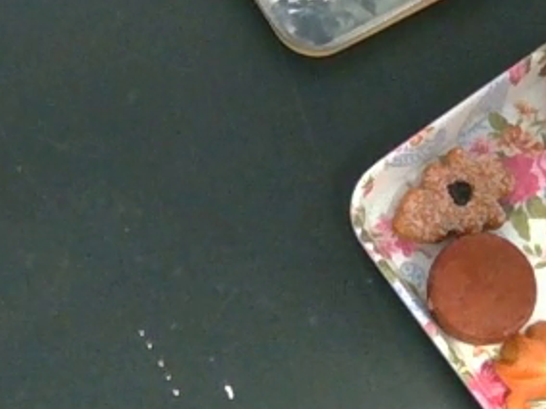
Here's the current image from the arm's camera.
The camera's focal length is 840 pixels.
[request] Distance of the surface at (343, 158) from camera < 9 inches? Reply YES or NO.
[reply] NO
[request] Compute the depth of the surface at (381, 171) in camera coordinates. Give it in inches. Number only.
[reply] 13.5
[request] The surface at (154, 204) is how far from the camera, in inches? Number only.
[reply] 13.7
